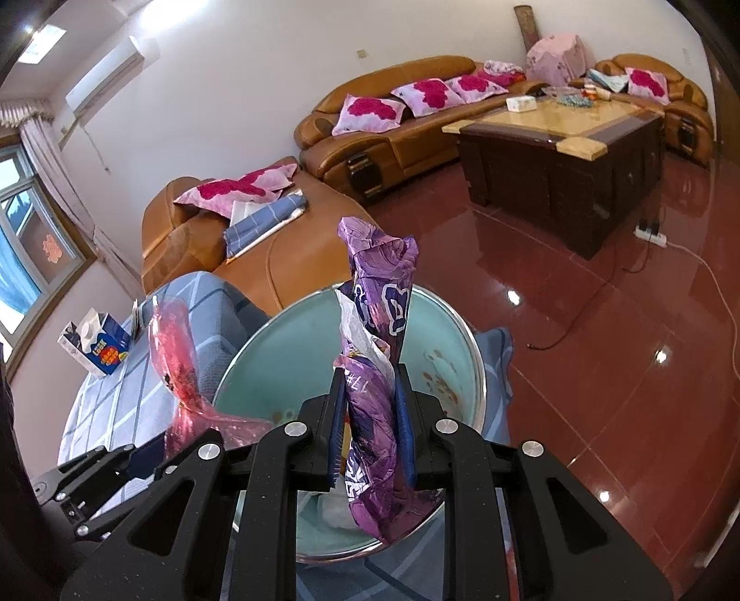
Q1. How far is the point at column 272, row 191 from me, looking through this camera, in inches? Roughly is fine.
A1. Close to 62in.

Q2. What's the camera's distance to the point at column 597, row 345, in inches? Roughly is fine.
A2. Roughly 26in from the viewpoint.

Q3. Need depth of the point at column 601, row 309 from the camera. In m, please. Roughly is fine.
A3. 0.71m or so.

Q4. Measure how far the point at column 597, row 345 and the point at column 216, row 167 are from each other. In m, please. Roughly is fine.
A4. Around 2.82m, point to point.

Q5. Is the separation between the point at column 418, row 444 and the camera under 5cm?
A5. no

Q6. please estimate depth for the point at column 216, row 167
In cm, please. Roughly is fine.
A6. Maybe 208cm.

